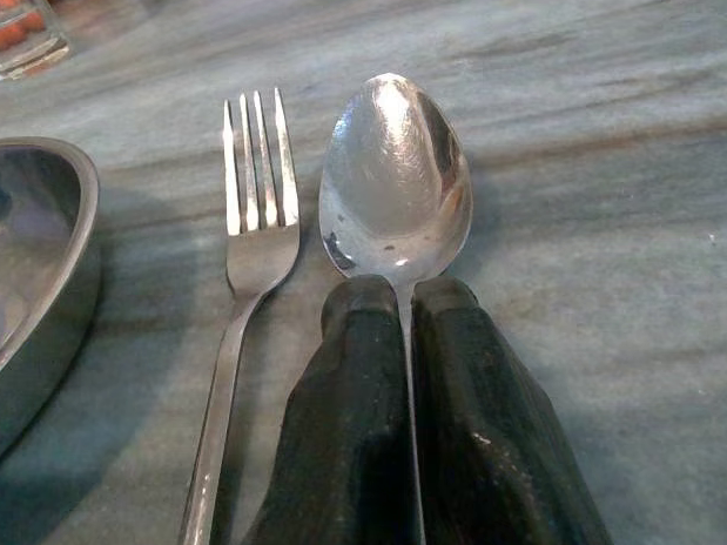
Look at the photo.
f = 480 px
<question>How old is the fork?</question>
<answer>Its age cannot be determined from the photo.</answer>
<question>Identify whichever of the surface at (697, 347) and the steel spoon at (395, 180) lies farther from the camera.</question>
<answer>Of the surface at (697, 347) and the steel spoon at (395, 180), the one with the larger depth is the steel spoon at (395, 180).</answer>
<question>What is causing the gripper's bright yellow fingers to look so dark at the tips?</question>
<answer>The gripper's fingers are black, not yellow.</answer>
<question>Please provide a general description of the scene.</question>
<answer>A metal fork and a shiny metal spoon lie side by side on a grey, streaked surface, with the dark fingers of a gripper positioned around the spoon's handle. Part of a metal container is visible at the left edge. A clear container with orange-red contents appears in the upper left corner.</answer>
